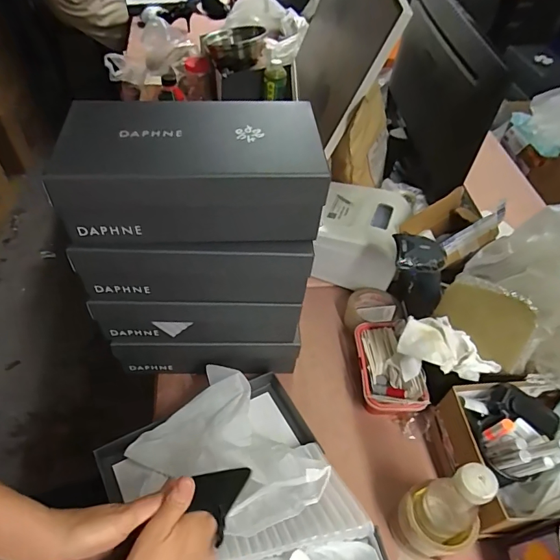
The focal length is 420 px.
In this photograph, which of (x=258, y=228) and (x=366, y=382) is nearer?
(x=258, y=228)

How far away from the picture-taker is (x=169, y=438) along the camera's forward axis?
22.93 inches

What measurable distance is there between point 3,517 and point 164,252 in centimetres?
31.4

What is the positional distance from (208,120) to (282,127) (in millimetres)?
89

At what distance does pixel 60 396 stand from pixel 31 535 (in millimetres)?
1215

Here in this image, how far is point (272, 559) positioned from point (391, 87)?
110.1 cm

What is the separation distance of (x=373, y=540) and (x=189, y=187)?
478 millimetres

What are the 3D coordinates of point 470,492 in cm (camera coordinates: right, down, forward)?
(20.4, 23.1, 44.7)

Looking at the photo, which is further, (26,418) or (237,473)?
(26,418)

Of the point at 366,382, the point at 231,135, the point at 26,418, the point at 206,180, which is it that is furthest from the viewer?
the point at 26,418

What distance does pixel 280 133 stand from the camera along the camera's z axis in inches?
20.24

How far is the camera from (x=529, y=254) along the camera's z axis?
2.068ft

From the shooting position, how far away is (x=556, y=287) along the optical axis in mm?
603

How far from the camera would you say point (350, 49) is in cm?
124.9

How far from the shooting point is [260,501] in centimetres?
50.7

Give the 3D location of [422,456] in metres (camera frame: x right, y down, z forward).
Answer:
(0.221, 0.280, 0.653)

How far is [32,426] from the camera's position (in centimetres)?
128.8

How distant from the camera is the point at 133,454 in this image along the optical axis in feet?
1.83

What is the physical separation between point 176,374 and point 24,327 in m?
1.12

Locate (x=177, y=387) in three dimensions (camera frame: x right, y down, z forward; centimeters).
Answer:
(-17.7, 18.7, 69.6)

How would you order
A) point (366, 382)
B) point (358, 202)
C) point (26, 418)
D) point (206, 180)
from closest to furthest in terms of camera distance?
1. point (206, 180)
2. point (366, 382)
3. point (358, 202)
4. point (26, 418)

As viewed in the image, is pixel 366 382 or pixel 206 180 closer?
pixel 206 180

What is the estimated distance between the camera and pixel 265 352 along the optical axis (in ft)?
2.22
